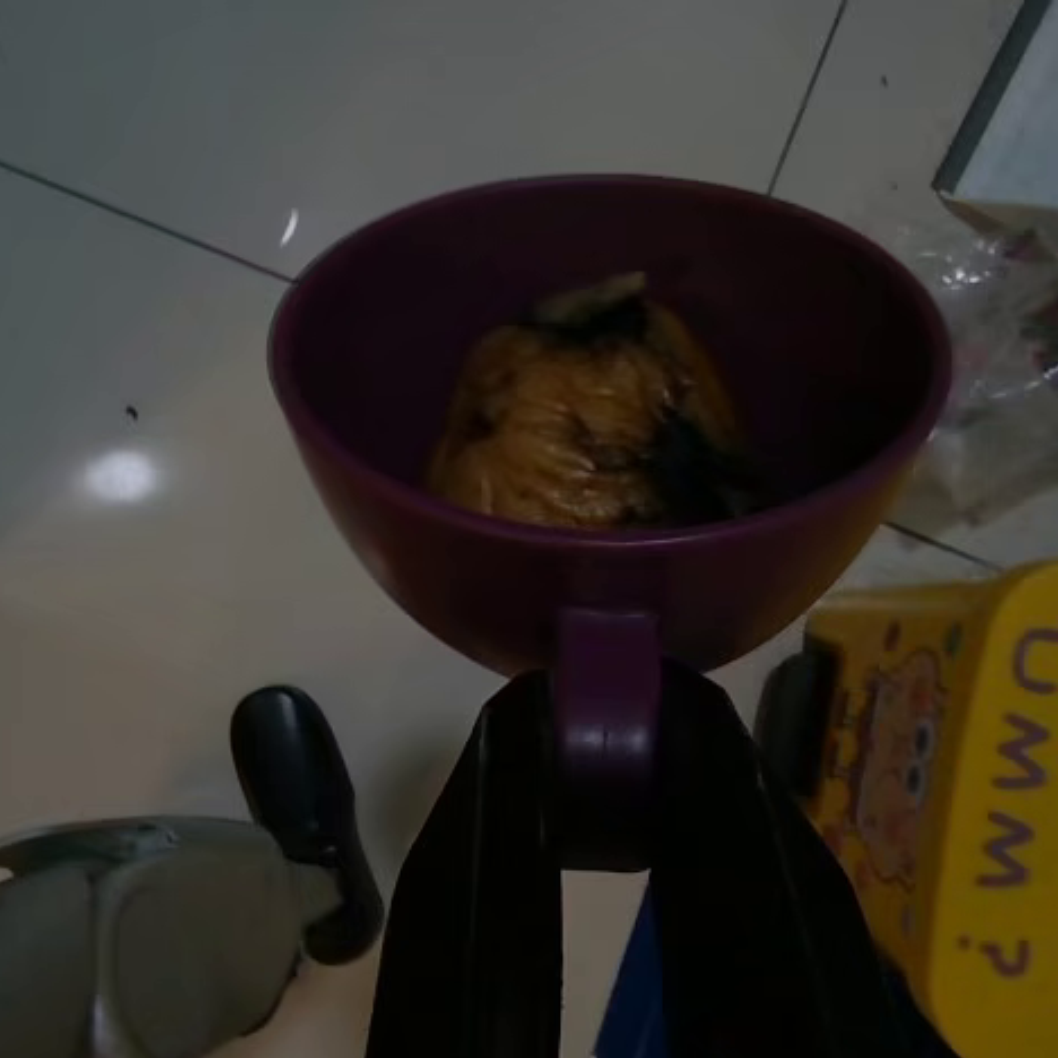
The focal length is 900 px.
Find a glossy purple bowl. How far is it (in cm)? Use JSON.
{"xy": [772, 310], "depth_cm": 15.1}
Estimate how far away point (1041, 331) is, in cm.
54.7
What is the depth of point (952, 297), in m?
0.570
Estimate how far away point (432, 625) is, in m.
0.130
